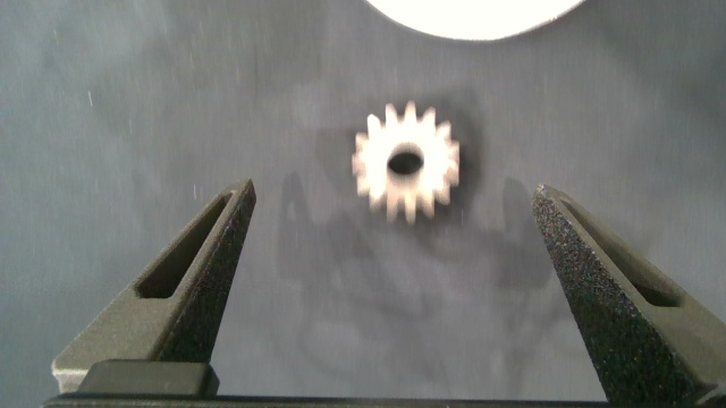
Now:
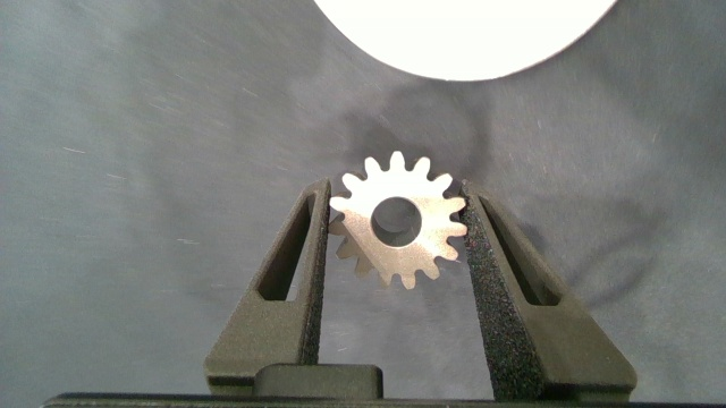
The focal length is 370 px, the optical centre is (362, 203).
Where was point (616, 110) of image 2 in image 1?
[619, 71]
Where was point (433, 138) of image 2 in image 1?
[442, 98]
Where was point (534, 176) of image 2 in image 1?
[540, 136]
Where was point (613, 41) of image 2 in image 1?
[616, 3]
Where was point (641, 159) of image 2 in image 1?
[644, 120]
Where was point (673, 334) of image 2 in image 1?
hidden
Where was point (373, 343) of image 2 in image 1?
[381, 304]
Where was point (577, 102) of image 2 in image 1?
[582, 63]
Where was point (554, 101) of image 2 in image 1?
[559, 62]
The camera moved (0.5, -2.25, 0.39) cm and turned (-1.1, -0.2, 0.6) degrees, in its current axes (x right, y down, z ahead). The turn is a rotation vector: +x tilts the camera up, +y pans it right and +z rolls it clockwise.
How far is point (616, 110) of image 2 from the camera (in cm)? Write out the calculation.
Match in image 1: (619, 71)
Lens distortion: small
Corrected for the turn = (619, 71) rotated by (1.1, 0.2, -0.6) degrees = (621, 60)
Shift in y = 60 − 110 = -50 px
Pixels from centre = 60 − 203 = -143 px
Depth = (focal length × move down − pixels from centre × move ahead) ÷ shift = (370 × (-2.25) − (-143) × 0.39) ÷ (-50) = (-832.5 − (-55.77)) ÷ (-50) = -776.73 ÷ (-50) = 15.5 cm
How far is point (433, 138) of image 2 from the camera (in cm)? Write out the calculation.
Match in image 1: (442, 98)
Lens distortion: small
Corrected for the turn = (442, 98) rotated by (1.1, 0.2, -0.6) degrees = (443, 89)
Shift in y = 89 − 138 = -49 px
Pixels from centre = 89 − 203 = -114 px
Depth = (focal length × move down − pixels from centre × move ahead) ÷ shift = (370 × (-2.25) − (-114) × 0.39) ÷ (-49) = (-832.5 − (-44.46)) ÷ (-49) = -788.04 ÷ (-49) = 16.1 cm
